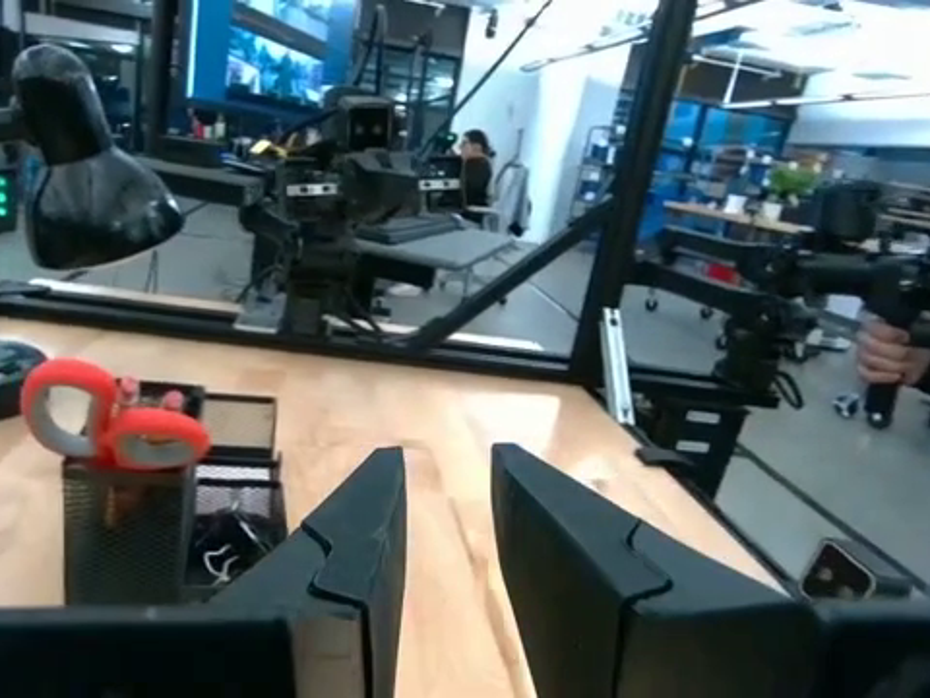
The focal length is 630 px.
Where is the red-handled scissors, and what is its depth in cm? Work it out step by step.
Pixel: (140, 439)
Edges: (22, 388), (201, 456)
Size in the image = sqrt((201 - 22)^2 + (456 - 388)^2) = 191 px
Real size ≈ 7.1 cm
Distance = focal length * real size / size in the image = 630 * 7.1 / 191 = 23.4 cm
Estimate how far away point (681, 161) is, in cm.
504.2
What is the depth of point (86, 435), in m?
0.26
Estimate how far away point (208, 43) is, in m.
1.27
